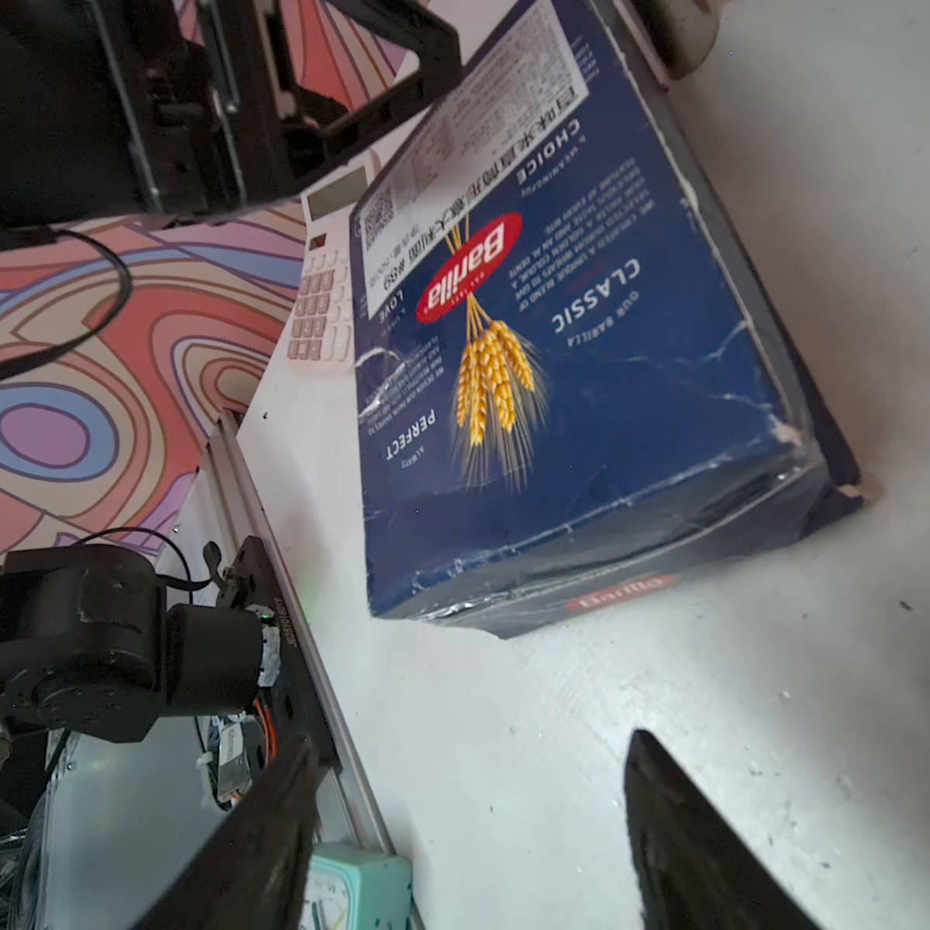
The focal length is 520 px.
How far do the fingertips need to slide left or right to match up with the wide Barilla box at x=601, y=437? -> Right by 1.3 inches.
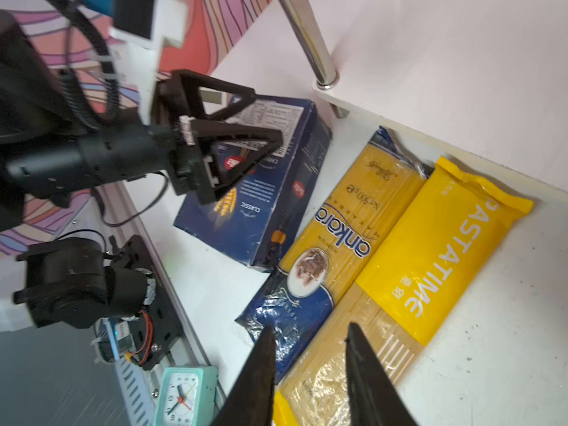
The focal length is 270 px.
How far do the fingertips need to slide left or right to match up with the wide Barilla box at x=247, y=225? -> Left by 2.8 inches.
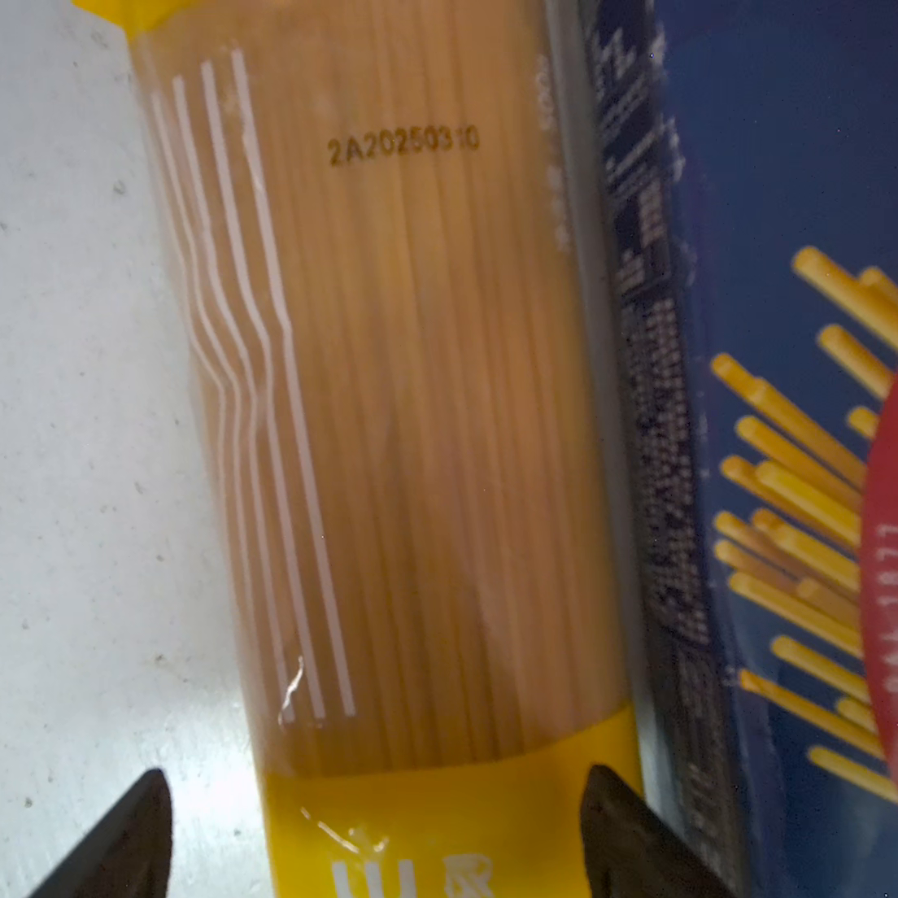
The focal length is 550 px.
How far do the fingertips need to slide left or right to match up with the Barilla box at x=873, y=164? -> Right by 2.8 inches.
